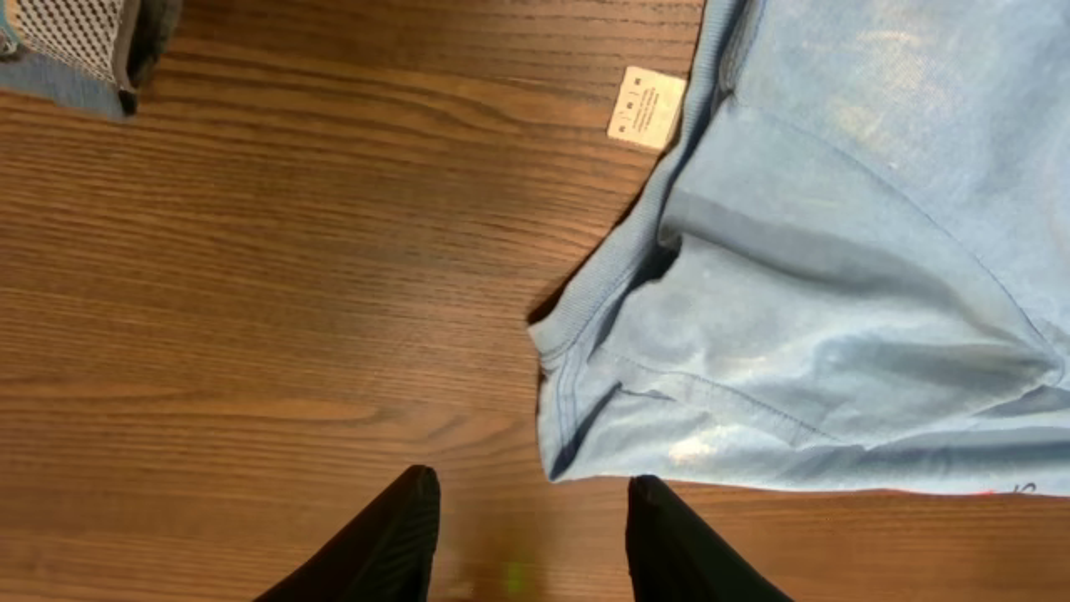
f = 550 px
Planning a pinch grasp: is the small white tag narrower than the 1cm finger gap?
No.
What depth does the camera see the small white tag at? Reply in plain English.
I'd say 19.9cm.
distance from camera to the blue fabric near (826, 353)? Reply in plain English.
It's about 26.3cm away.
